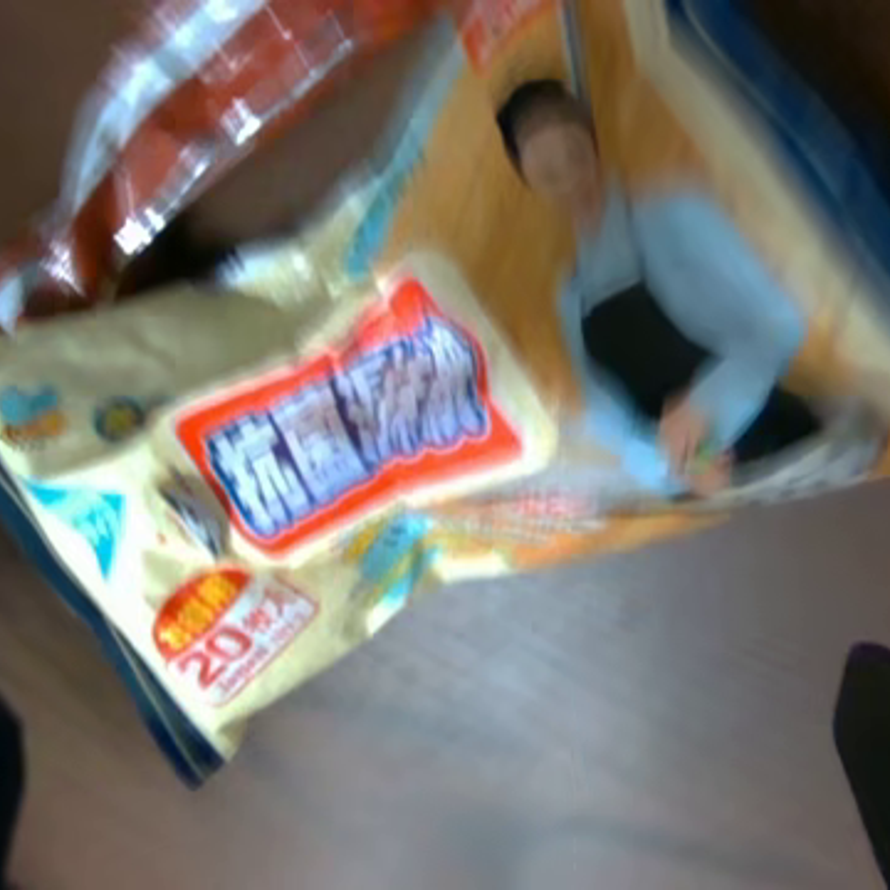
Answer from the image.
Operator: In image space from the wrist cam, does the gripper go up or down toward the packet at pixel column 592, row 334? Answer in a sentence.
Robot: In the gripper's camera frame, the direction toward the packet is up.
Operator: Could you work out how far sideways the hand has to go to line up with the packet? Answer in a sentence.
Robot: With respect to the gripper tips, the lateral displacement of the packet is 3.2 cm to the right.
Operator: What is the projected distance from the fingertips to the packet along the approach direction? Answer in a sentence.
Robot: Counting only the direction the gripper points, the packet is ahead of the jaw tips by 6.4 cm.
